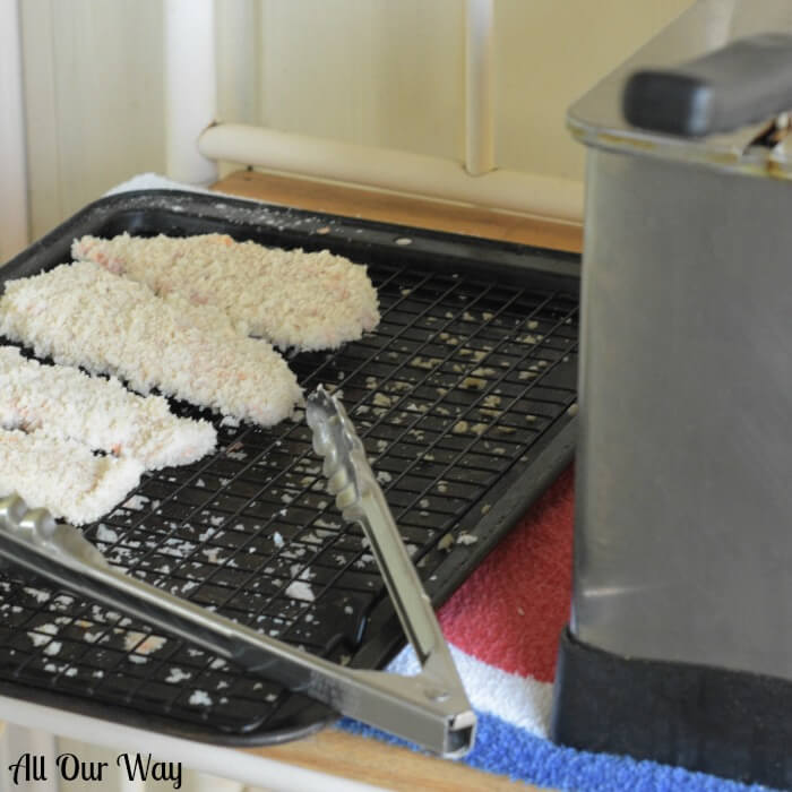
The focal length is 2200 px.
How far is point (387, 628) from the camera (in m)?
1.11
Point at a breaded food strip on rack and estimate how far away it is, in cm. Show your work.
Position in the image: (250, 285)
Endpoints: (76, 242), (377, 315)
Size in pixels = √((377 − 76)² + (315 − 242)²) = 310 px
Actual size ≈ 20.1 cm
Depth = focal length × actual size / size in pixels = 2200 × 20.1 / 310 = 142.6 cm
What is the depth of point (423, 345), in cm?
138.0
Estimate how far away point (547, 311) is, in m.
1.42
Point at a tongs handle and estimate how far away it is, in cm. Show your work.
Position in the image: (371, 517)
Endpoints: (315, 393), (432, 651)
Size in pixels = √((432 − 315)² + (651 − 393)²) = 283 px
Actual size ≈ 14.6 cm
Depth = focal length × actual size / size in pixels = 2200 × 14.6 / 283 = 113.5 cm
